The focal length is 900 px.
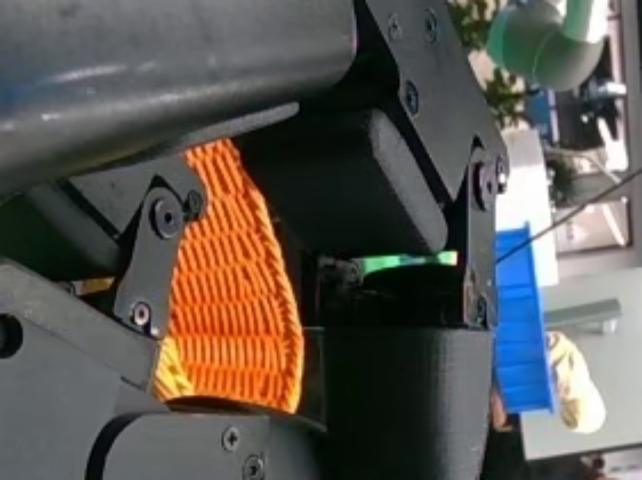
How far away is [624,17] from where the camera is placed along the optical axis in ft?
22.217

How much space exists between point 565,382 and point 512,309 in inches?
6.87

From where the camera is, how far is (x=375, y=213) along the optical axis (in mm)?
126

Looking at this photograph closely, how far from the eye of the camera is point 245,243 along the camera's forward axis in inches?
21.40

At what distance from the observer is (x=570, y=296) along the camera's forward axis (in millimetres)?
1800

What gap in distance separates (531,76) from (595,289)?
0.469 metres

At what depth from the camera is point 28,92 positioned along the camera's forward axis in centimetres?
6.6

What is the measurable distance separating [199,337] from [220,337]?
0.50 inches

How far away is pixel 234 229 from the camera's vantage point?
538 mm

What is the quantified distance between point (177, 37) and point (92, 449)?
4.6cm

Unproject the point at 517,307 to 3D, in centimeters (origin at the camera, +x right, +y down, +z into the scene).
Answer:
(26.2, 9.0, 117.6)

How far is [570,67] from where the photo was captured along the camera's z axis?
5.202ft

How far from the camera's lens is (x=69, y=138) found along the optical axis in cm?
7.0

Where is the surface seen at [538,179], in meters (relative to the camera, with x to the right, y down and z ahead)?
(0.532, -0.146, 2.181)

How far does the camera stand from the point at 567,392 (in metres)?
1.274

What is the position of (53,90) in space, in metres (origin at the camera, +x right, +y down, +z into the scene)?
(-0.019, -0.011, 0.068)
